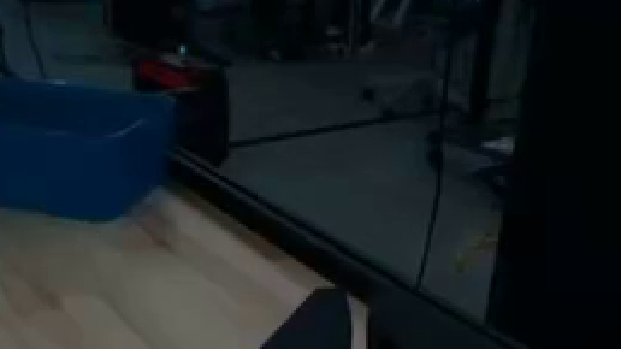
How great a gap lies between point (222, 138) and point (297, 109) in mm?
930

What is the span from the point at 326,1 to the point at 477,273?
277.9cm

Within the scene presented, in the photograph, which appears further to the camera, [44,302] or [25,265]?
[25,265]

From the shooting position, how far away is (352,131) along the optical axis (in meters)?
3.824

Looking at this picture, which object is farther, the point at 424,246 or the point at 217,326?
the point at 424,246

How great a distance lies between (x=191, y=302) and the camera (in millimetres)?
473

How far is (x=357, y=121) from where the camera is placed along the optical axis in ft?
13.057

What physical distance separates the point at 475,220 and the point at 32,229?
2.401m

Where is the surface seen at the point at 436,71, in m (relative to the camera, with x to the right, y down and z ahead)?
(0.697, -0.571, 4.375)

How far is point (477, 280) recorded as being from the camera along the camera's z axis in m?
2.392

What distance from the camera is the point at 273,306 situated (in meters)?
0.472

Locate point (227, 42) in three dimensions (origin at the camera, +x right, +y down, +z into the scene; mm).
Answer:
(-554, -877, 5208)

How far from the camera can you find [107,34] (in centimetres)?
502.8

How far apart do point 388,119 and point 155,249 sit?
357.7cm

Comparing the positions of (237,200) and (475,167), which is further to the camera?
(475,167)

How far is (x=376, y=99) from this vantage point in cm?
431.5

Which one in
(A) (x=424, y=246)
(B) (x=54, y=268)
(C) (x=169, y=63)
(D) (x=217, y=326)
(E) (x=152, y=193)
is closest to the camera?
(D) (x=217, y=326)

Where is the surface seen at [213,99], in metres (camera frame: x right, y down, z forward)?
(-0.396, -0.301, 3.170)

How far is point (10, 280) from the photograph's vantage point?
0.484 meters

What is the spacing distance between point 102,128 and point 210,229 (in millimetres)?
165

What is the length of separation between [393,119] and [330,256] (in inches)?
141.77

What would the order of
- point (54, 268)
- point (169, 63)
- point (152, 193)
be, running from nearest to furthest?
point (54, 268), point (152, 193), point (169, 63)

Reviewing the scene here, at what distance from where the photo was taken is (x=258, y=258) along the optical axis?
1.757 ft
